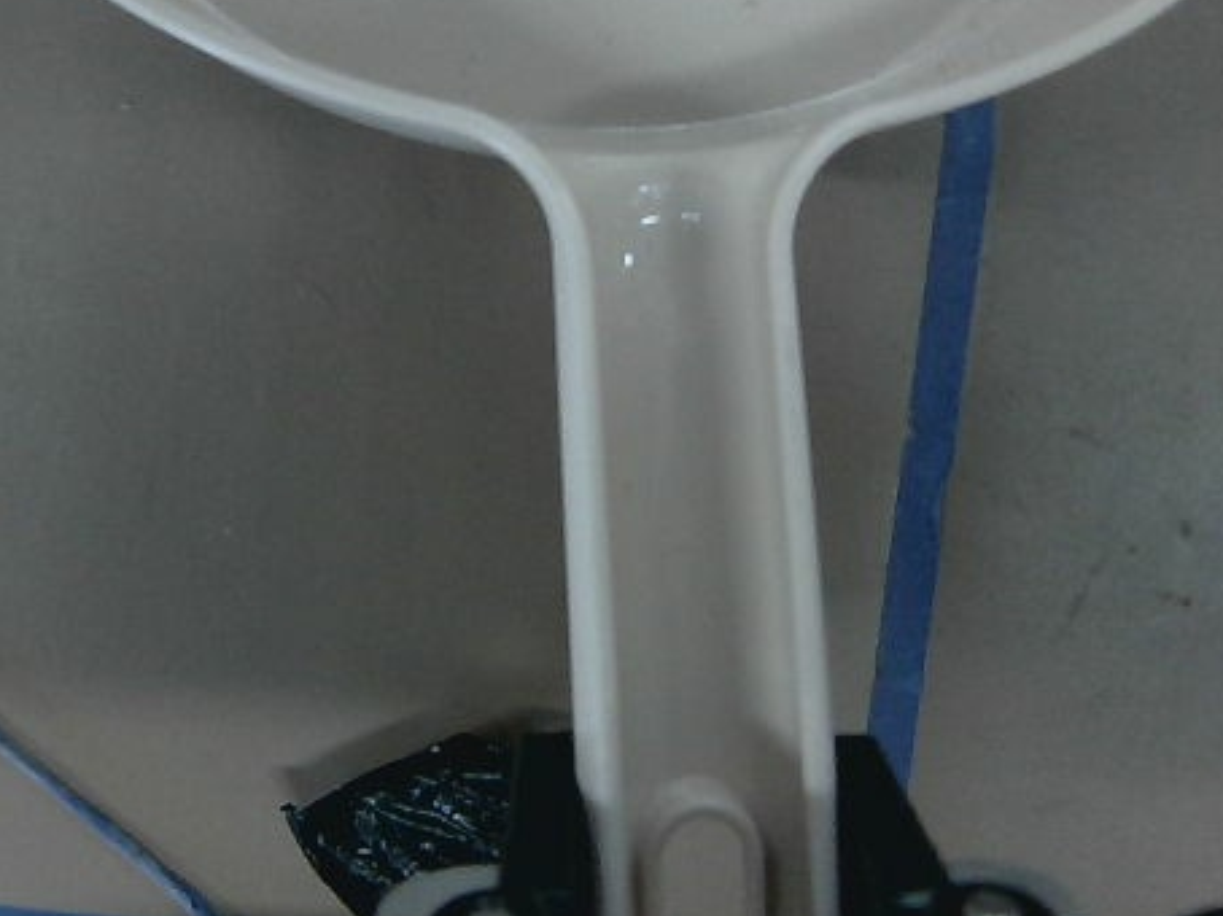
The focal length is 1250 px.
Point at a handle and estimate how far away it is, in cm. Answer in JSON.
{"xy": [699, 666], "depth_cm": 14.4}
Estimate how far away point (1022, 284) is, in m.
0.243
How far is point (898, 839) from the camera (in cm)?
13.0
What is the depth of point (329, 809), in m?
0.234
